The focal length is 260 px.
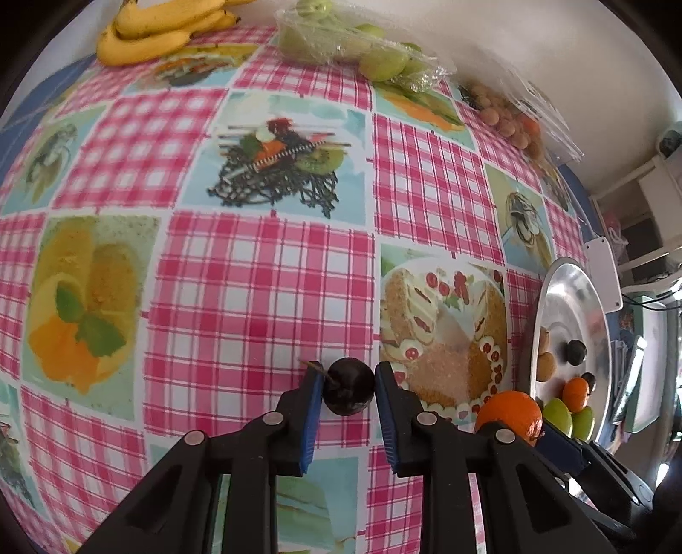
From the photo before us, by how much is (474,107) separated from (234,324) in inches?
15.95

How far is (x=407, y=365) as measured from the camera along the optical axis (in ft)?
0.487

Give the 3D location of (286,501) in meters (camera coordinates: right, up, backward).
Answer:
(-0.032, -0.109, -0.109)

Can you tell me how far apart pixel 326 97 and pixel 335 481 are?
27.9cm

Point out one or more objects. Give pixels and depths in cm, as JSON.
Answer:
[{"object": "table", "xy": [256, 277], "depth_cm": 13.2}]

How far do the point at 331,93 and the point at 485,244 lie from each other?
188 millimetres

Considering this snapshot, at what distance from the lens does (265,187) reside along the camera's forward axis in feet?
0.473

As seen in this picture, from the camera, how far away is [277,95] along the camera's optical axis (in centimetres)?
16.2

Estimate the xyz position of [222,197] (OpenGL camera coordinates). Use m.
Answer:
(-0.073, 0.060, -0.135)

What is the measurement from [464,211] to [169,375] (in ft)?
0.773

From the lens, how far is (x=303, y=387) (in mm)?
102

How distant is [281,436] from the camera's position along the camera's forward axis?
0.247ft

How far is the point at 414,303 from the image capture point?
0.158 metres

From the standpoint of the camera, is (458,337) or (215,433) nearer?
(215,433)

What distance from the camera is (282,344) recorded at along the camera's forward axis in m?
0.130

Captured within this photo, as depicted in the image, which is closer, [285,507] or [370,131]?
[285,507]

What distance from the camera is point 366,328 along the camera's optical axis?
145mm

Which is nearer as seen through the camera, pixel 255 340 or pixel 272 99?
pixel 255 340
